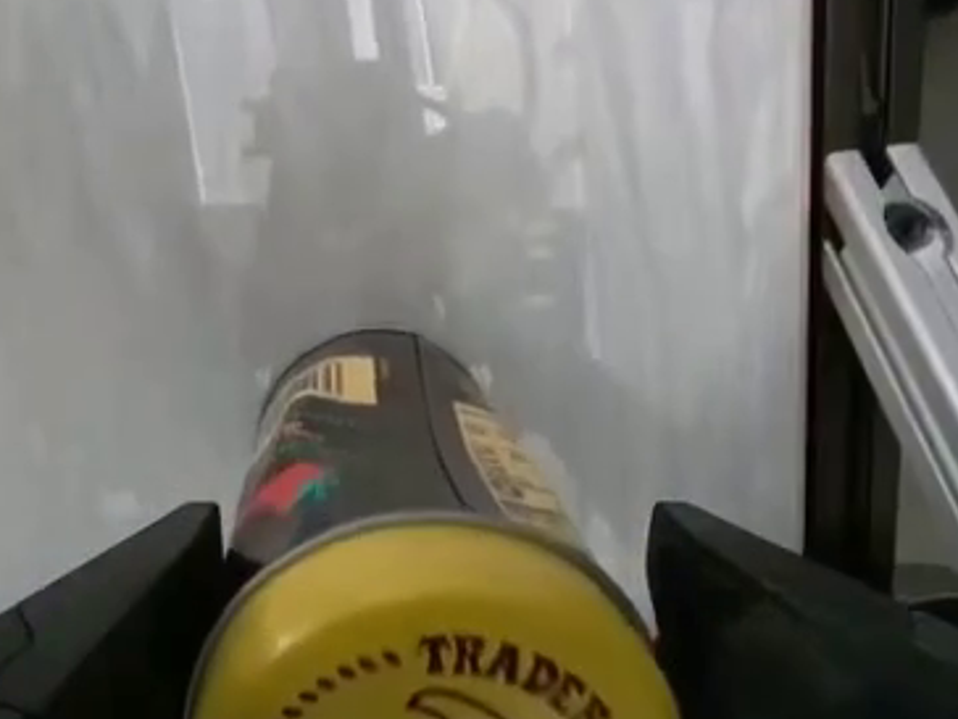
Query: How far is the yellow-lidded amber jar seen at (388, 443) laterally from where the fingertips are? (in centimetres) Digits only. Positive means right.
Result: -0.7
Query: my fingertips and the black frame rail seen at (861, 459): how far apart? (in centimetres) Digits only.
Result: 14.2
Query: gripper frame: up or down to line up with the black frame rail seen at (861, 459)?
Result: down
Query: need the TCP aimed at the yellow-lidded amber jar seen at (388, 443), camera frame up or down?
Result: up
